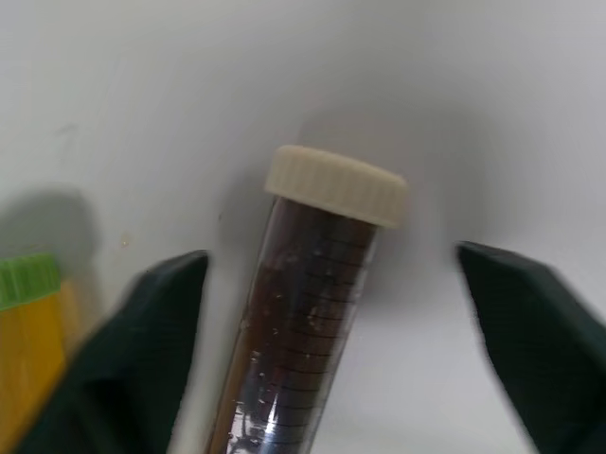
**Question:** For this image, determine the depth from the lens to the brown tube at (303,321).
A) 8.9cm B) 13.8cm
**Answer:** A

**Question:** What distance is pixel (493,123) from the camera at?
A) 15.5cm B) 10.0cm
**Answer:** B

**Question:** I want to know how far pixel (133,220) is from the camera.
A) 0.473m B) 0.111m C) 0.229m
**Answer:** B

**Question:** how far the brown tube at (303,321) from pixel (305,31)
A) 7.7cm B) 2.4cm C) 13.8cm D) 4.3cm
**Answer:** A

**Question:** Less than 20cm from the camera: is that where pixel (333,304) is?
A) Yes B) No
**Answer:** A

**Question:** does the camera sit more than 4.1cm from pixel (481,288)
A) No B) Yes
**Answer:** B

